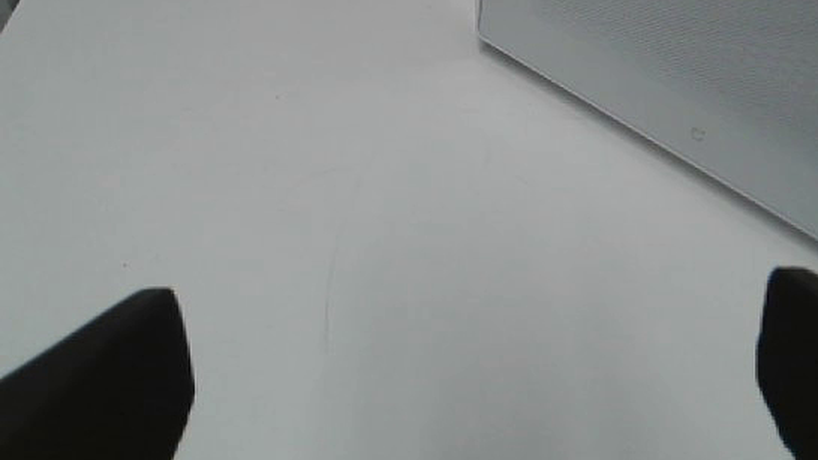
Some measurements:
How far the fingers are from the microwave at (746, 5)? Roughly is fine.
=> 0.30m
